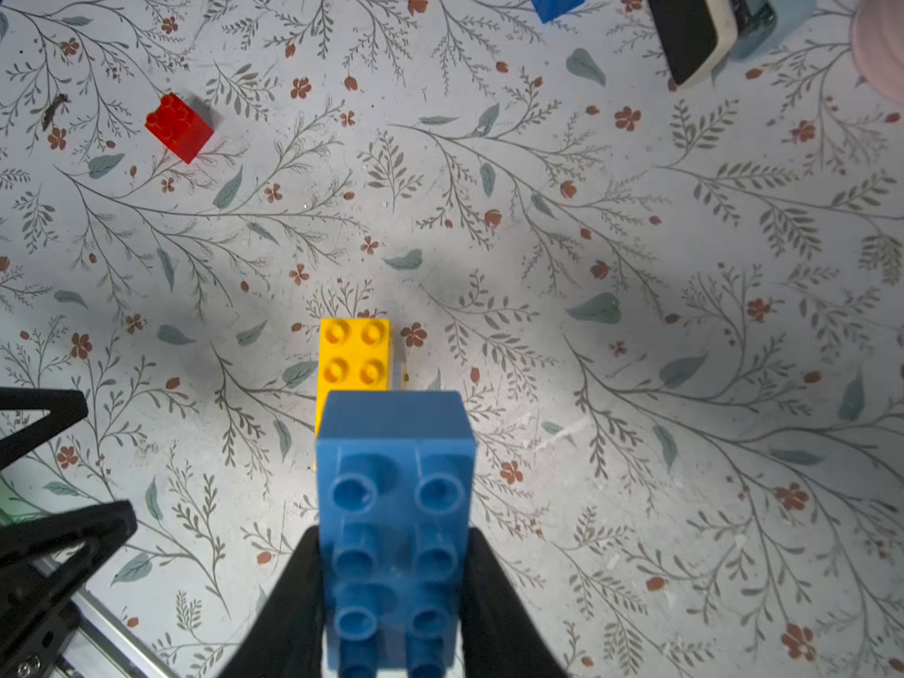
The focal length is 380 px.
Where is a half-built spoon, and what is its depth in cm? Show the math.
Location: (355, 352)
Edge pixels: (318, 374), (393, 377)
Size in the image = sqrt((393 - 318)^2 + (377 - 374)^2) = 75 px
Physical size: about 3.1 cm
Distance = focal length * physical size / size in the image = 380 * 3.1 / 75 = 15.7 cm
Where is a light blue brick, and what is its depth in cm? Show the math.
Location: (395, 470)
Edge pixels: (319, 533), (469, 533)
Size in the image = 469 - 319 = 150 px
Physical size: about 2.9 cm
Distance = focal length * physical size / size in the image = 380 * 2.9 / 150 = 7.3 cm
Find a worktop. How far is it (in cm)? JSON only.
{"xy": [636, 352], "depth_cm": 24.7}
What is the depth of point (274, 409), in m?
0.268
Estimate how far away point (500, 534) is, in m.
0.243
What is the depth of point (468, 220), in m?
0.268
